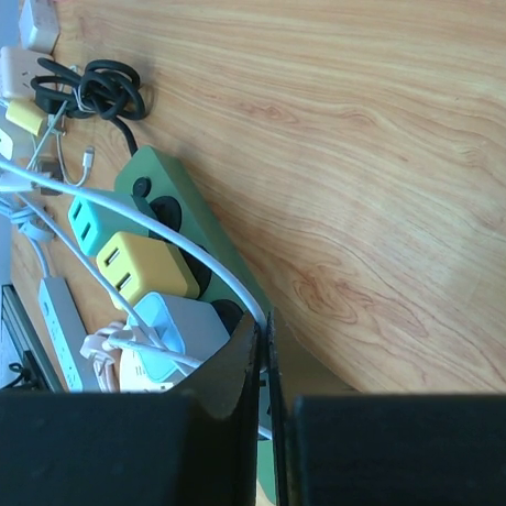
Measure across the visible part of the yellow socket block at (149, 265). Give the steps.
Real span: about 4.9 cm
Opposite edges: (101, 271), (185, 262)
Apparent span = sqrt((185 - 101)^2 + (271 - 262)^2) = 84 px
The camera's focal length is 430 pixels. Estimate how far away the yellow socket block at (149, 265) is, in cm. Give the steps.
Depth = focal length * real span / apparent span = 430 * 4.9 / 84 = 25.1 cm
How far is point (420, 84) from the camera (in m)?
0.177
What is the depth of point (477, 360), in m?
0.168
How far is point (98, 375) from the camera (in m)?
0.453
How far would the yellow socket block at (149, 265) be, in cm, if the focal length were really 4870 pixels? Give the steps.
Depth = focal length * real span / apparent span = 4870 * 4.9 / 84 = 284.1 cm
